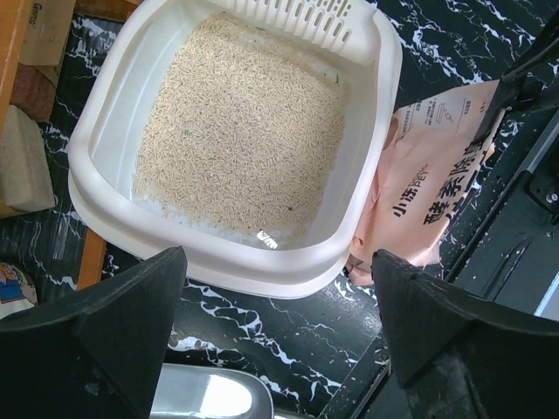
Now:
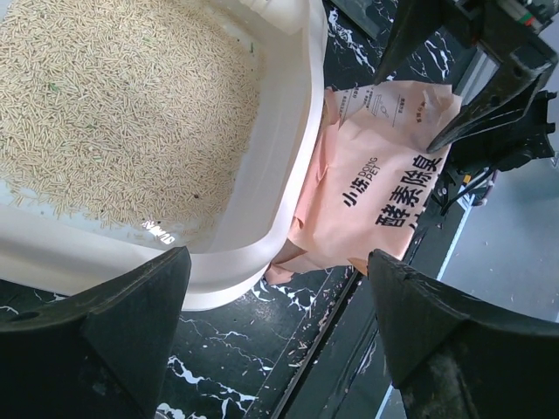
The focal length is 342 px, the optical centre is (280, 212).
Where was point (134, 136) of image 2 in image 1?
[241, 163]
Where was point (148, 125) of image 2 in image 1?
[252, 153]
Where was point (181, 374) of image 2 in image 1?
[277, 354]
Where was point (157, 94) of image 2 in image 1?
[258, 129]
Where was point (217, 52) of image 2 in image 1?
[306, 88]
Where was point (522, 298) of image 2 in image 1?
out of view
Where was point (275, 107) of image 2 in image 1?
[357, 129]
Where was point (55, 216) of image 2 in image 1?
[188, 224]
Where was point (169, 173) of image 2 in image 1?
[268, 190]
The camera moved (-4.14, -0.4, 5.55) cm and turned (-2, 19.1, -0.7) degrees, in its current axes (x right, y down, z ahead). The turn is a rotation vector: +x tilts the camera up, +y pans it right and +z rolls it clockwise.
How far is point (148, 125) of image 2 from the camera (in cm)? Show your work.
Match in image 1: (252, 153)
Lens distortion: small
Corrected for the turn = (252, 153) rotated by (2, -19.1, 0.7) degrees = (130, 134)
Disparity in x = 130 - 148 = -18 px
Pixels from centre = 130 - 280 = -150 px
Depth = (focal length * move right - pixels from centre * move ahead) / disparity = (342 * (-4.14) - (-150) * 5.55) / (-18) = (-1415.88 - (-832.5)) / (-18) = -583.38 / (-18) = 32.4 cm
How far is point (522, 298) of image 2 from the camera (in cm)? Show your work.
Match in image 1: out of view, so can't triangulate
Depth by eye: about 62.5 cm
